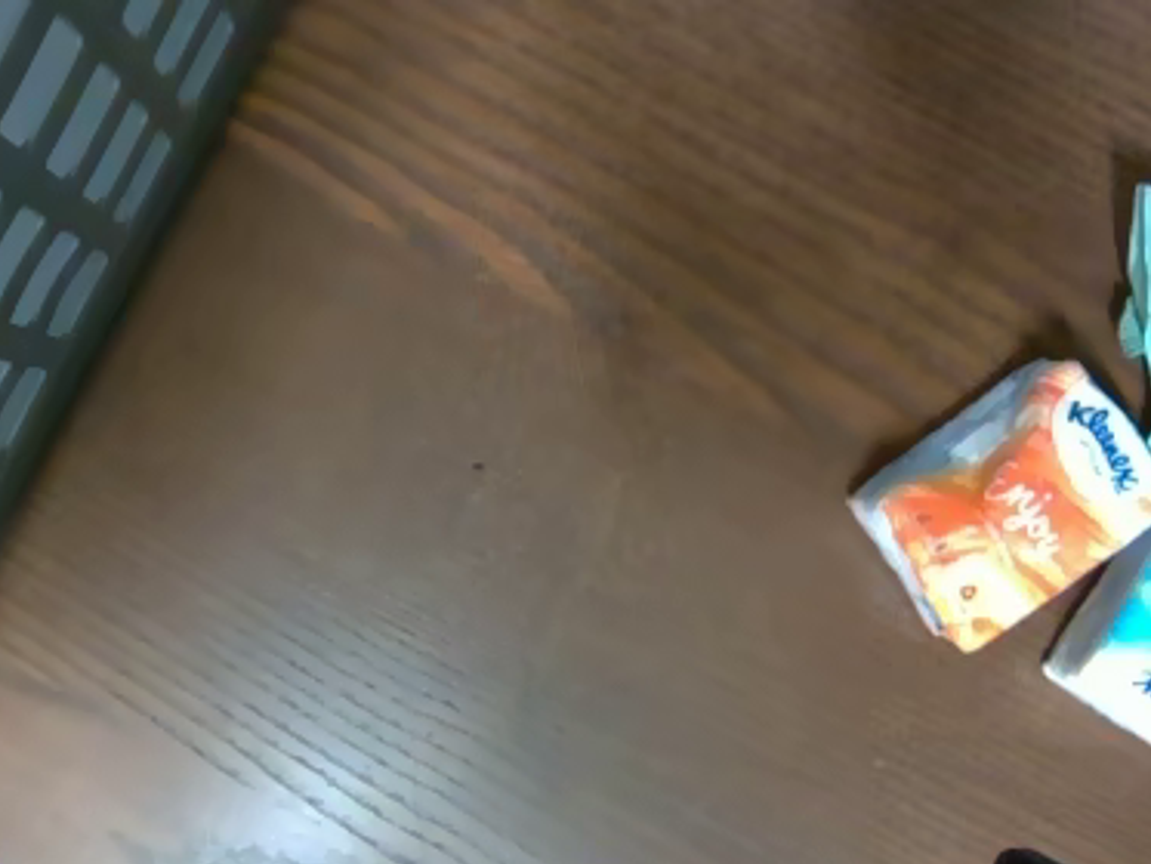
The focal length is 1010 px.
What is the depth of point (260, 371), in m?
0.318
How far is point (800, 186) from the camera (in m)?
0.306
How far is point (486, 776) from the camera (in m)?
0.317
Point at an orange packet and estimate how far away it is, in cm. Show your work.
Pixel: (1032, 489)
Edges: (903, 582), (1126, 416)
Apparent size = √((1126 - 903)² + (582 - 416)²) = 278 px
Physical size ≈ 7.5 cm
Depth = focal length · physical size / apparent size = 1010 · 7.5 / 278 = 27.2 cm
